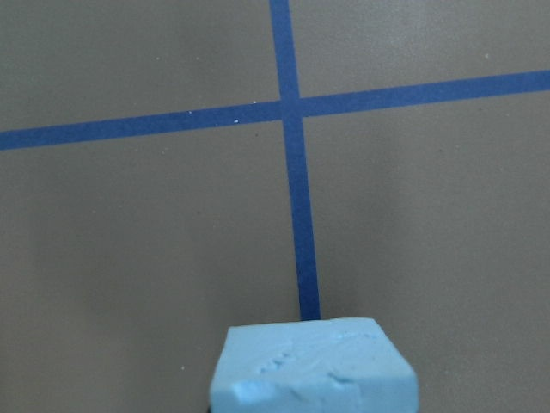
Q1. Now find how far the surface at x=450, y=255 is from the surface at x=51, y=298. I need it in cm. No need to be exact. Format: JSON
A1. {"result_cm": 21}

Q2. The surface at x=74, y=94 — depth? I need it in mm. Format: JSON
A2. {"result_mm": 210}

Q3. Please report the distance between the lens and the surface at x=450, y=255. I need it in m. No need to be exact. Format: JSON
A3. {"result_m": 0.20}

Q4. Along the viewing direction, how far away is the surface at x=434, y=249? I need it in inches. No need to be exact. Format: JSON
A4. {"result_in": 8}

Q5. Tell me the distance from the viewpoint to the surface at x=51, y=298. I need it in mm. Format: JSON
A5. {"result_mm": 207}

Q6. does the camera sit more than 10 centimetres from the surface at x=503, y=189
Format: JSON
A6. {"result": true}

